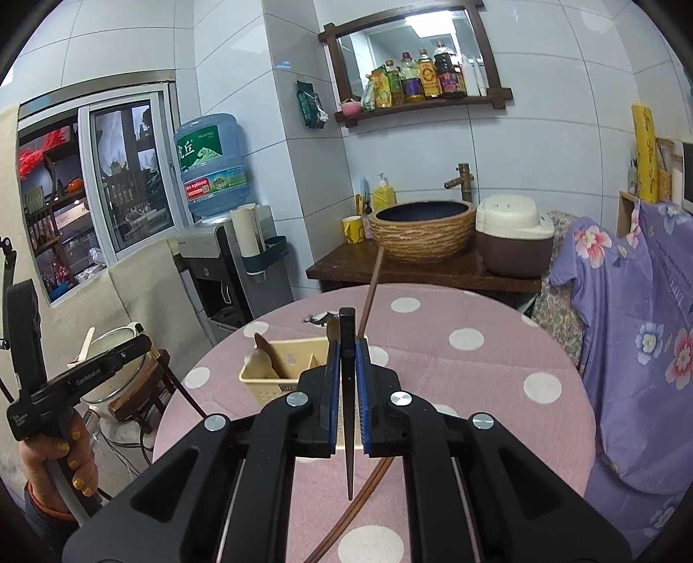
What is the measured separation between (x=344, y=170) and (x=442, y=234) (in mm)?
642

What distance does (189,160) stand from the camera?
0.763m

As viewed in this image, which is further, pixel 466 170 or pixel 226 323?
pixel 226 323

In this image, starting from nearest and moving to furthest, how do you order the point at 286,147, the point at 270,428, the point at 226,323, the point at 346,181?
the point at 270,428, the point at 286,147, the point at 226,323, the point at 346,181

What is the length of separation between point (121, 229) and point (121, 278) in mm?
210

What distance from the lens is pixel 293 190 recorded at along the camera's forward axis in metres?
0.925

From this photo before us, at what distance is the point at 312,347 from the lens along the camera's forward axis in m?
0.318

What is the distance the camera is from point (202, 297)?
1041 mm

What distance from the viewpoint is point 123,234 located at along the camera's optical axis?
79.1cm

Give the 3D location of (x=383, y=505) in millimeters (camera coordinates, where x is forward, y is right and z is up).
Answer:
(227, 42, -265)

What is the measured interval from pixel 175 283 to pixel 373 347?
0.924 m

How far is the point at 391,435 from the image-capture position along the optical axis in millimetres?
63

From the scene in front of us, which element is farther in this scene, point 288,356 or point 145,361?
point 145,361

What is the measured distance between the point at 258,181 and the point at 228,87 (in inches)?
18.47

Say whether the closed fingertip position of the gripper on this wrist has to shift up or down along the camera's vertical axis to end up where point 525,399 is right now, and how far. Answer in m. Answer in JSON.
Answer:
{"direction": "down", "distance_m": 0.145}

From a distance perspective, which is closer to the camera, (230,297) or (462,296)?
(462,296)

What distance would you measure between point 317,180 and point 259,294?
1.658 feet

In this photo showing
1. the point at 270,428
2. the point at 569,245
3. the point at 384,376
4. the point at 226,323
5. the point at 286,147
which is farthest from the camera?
the point at 226,323

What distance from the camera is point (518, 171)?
2.789 ft

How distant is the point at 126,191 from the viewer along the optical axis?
2.587 ft

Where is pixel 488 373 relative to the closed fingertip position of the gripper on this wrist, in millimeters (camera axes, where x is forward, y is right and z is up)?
(251, 234, -120)

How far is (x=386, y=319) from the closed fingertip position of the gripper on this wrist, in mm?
473

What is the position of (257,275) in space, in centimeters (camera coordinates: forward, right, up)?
(92.0, -32.5, 1.5)

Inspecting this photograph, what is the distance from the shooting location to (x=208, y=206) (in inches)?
33.77

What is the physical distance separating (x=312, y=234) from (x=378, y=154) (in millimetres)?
488

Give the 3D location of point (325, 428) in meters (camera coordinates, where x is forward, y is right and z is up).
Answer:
(0.065, -0.006, -0.041)

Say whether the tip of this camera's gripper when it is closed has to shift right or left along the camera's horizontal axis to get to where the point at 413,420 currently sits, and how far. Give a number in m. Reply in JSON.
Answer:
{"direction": "right", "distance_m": 0.017}
